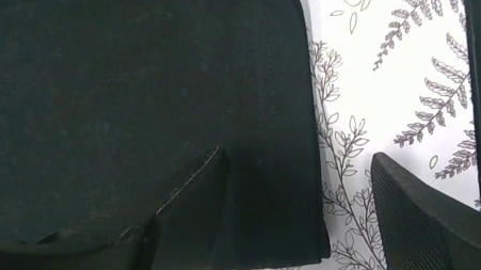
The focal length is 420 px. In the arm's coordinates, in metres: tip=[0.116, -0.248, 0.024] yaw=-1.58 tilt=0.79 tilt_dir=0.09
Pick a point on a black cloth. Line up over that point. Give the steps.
Black cloth: pixel (135, 30)
Going straight down, the gripper lands at: (298, 155)
Error right in the picture: about -0.062 m
Error up in the picture: about 0.047 m
Picture right, in the arm's axes = (cos(yaw), sin(yaw)) = (cos(-1.58), sin(-1.58)) = (-0.009, -1.000)
Picture up, in the arm's axes = (-sin(yaw), cos(yaw)) = (1.000, -0.009)
Move = error right * picture right + error up * picture up = -0.062 * (-0.009, -1.000) + 0.047 * (1.000, -0.009) = (0.048, 0.062) m
Target = tip + move = (0.116, -0.248) + (0.048, 0.062) = (0.164, -0.186) m
Distance to move = sqrt(0.048^2 + 0.062^2) = 0.078 m
Lined up before the move (within 0.02 m)? 0.078 >= 0.02, so no
